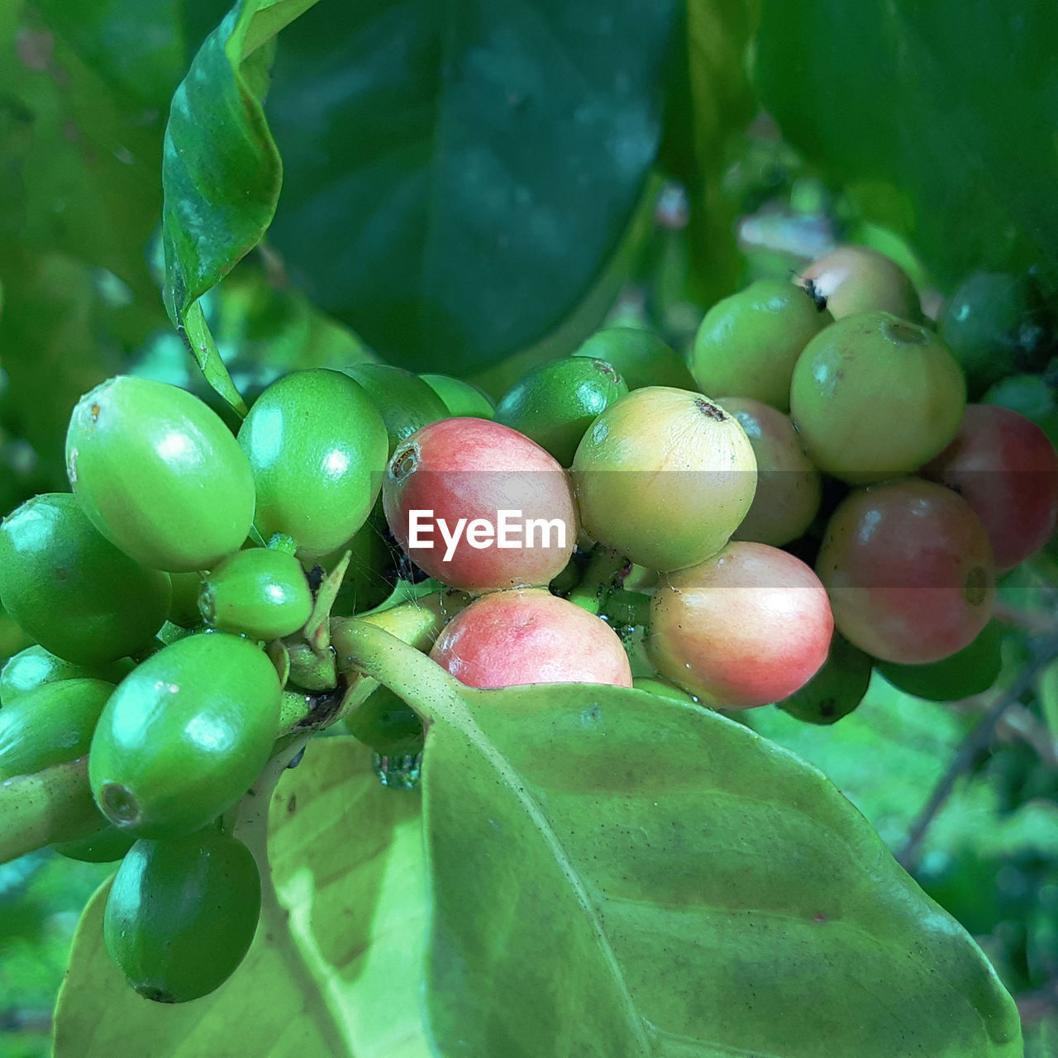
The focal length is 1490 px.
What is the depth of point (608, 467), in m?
0.12
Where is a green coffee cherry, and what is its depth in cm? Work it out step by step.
Pixel: (184, 736)
Edge pixels: (114, 822), (256, 646)
Size in pixels = √((256 - 114)² + (822 - 646)²) = 226 px
Real size ≈ 1.6 cm
Depth = focal length · real size / size in pixels = 1490 · 1.6 / 226 = 10.5 cm
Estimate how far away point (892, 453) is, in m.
0.14
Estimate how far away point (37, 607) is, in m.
0.11
